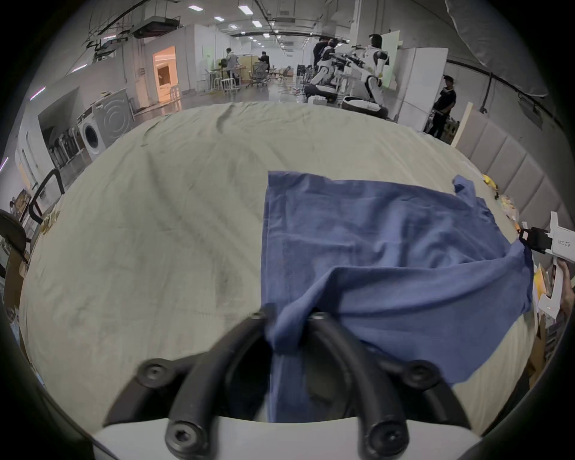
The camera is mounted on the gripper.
Find the depth of the surface at x=346, y=244.
Answer:
6.3 inches
Judging from the image, how far is the surface at x=406, y=210 from the surface at x=273, y=347?
Answer:
9.3 inches
Any idea how far the surface at x=205, y=162 is from the surface at x=346, y=244?
Answer:
10.1 inches
